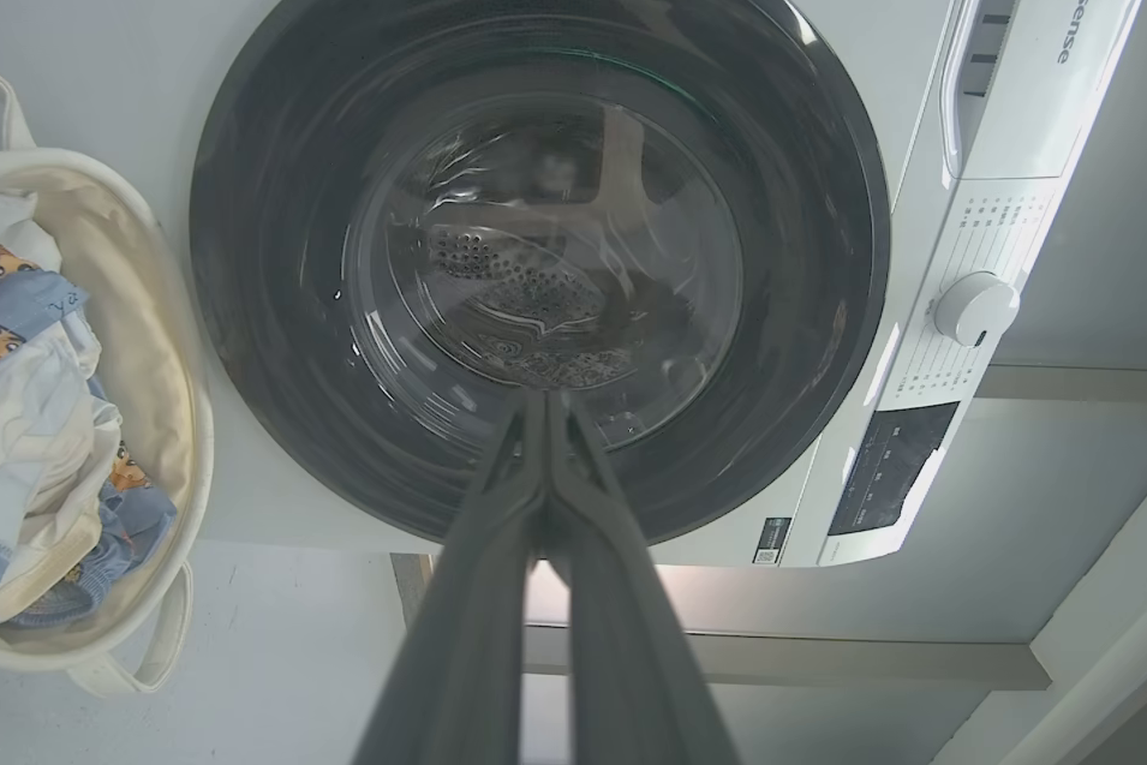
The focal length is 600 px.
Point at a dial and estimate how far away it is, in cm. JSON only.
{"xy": [975, 308], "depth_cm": 44.0}
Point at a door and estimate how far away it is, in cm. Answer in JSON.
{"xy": [273, 281], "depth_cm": 42.8}
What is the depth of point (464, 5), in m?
0.336
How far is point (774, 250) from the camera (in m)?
0.427
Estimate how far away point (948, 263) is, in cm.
42.2
